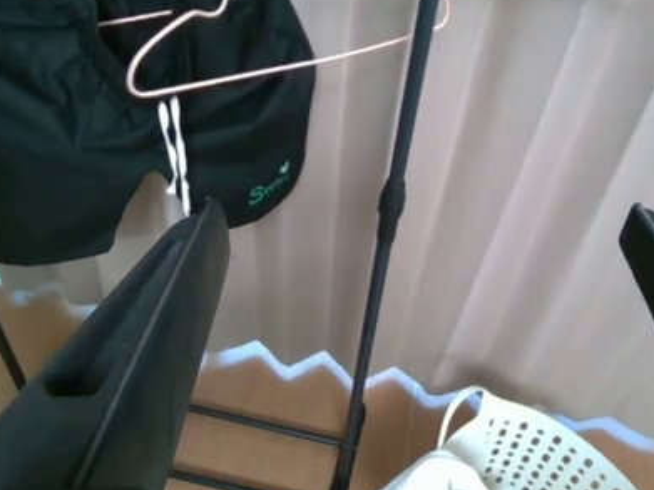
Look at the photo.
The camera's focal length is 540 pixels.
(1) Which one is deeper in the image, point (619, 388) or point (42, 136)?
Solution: point (619, 388)
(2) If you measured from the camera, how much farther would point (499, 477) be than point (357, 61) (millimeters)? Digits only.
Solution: 260
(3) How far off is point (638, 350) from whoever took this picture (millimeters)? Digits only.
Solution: 1166
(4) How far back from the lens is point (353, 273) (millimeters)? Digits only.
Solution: 1231
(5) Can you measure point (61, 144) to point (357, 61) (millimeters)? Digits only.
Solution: 474
